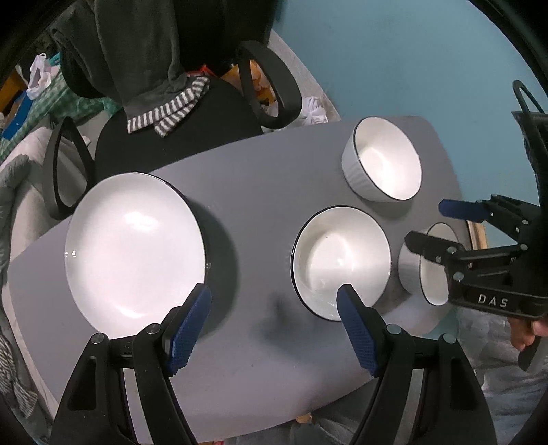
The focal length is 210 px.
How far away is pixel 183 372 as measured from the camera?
0.669ft

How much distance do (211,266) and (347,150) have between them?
0.678 ft

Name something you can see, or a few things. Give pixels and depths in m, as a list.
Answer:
- grey table (260, 192): 0.241 m
- black office chair (192, 127): 0.469 m

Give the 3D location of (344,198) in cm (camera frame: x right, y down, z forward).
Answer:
(9.2, -4.3, 25.7)

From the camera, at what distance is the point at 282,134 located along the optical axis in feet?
0.83

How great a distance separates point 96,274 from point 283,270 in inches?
9.22

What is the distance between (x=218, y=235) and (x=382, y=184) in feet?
0.74

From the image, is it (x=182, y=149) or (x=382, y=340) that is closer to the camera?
(x=382, y=340)

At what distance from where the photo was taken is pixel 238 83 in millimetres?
668

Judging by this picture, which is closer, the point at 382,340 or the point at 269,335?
the point at 382,340

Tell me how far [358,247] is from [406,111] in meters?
0.41

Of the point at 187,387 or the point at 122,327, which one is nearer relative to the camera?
the point at 122,327

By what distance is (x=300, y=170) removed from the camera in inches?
9.91

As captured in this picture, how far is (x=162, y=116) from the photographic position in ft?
1.45

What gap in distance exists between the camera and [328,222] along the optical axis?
0.20m

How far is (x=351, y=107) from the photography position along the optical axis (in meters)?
0.54

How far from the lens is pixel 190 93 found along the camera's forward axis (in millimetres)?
438

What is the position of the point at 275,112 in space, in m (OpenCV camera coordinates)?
(0.011, -0.420, 0.657)
